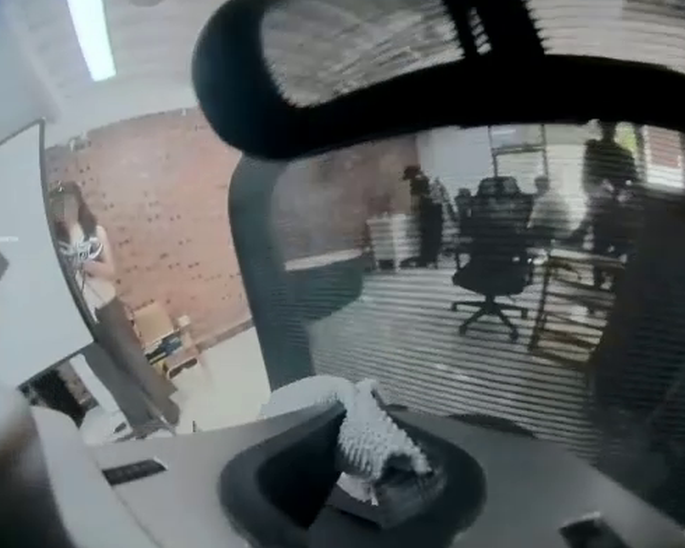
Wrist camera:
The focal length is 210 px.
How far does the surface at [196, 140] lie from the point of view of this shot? 1.67 meters, roughly.
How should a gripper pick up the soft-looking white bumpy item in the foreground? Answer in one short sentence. Pinch a raised fold gently and lift it straight up.
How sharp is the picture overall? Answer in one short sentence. The picture is rather blurry, with soft details and streaky lines across the right side.
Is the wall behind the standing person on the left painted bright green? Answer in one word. No
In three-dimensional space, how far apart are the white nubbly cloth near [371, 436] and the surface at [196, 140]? I'd say 2.54 meters.
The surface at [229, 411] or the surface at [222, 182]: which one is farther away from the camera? The surface at [222, 182] is farther.
